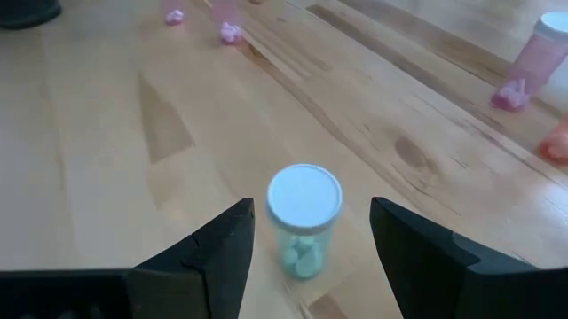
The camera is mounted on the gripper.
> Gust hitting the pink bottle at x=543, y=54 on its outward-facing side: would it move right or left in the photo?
left
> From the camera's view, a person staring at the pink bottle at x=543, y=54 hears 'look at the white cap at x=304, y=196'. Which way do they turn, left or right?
left
